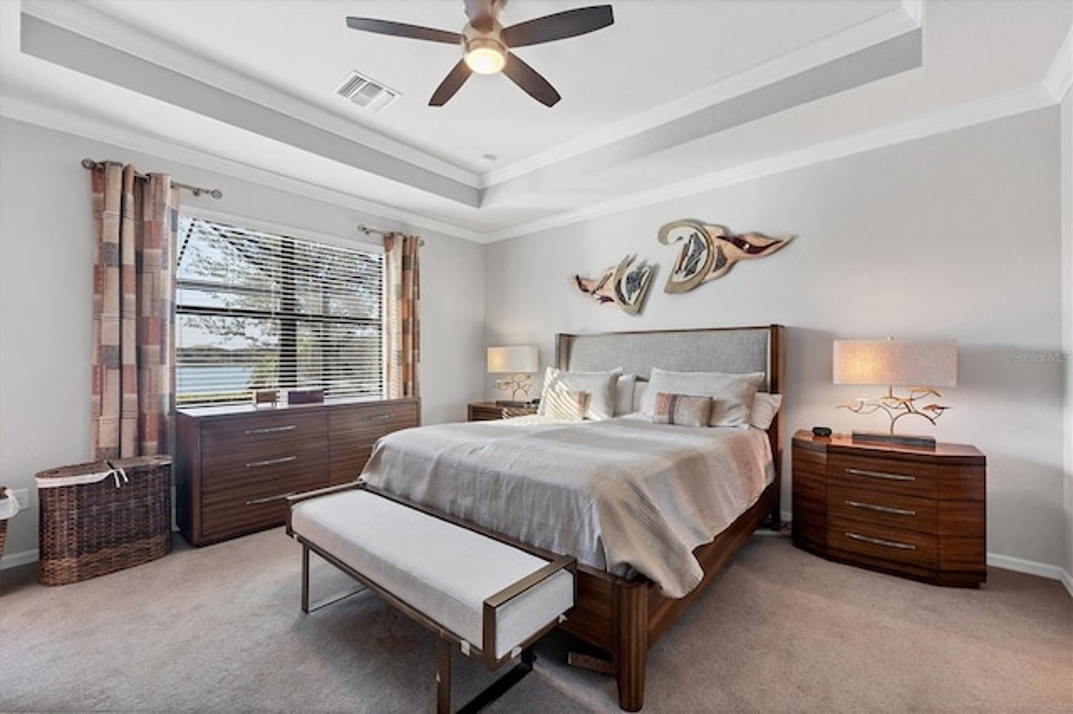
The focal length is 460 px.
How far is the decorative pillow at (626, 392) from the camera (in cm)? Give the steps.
Endpoints: (627, 374), (623, 415)
Physical size ≈ 34.8 cm
Size in the image = √((627 - 623)² + (415 - 374)²) = 41 px
Depth = focal length · physical size / size in the image = 460 · 34.8 / 41 = 390.4 cm
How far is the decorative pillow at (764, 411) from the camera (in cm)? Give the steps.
Endpoints: (770, 393), (761, 430)
Physical size ≈ 26.2 cm
Size in the image = √((770 - 761)² + (430 - 393)²) = 38 px
Depth = focal length · physical size / size in the image = 460 · 26.2 / 38 = 317.2 cm
